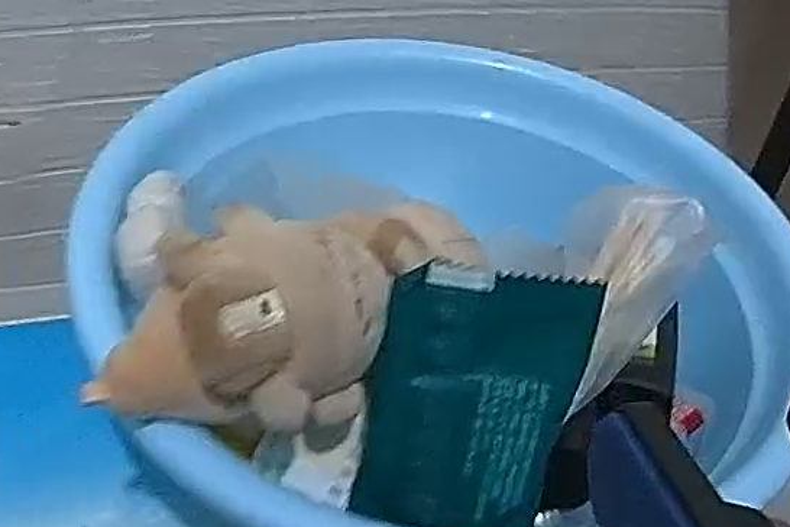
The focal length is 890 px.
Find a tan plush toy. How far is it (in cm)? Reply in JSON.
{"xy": [268, 313], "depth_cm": 18.6}
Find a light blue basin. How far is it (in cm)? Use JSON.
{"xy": [492, 136], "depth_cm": 37.9}
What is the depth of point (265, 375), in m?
0.187
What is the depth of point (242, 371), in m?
0.184
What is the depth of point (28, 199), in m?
0.853
